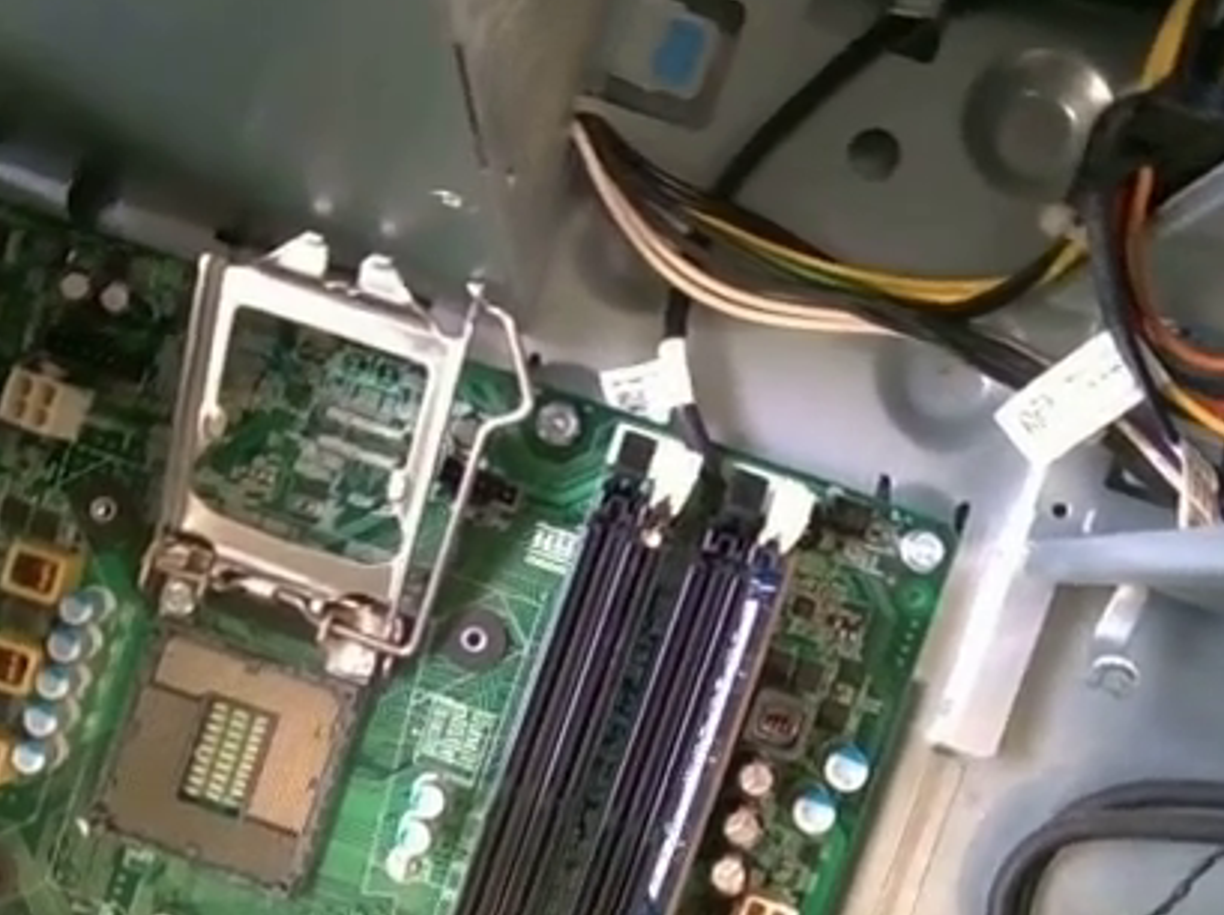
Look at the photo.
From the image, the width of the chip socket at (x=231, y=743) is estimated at 41 mm.
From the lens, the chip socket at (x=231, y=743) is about 226 mm away.
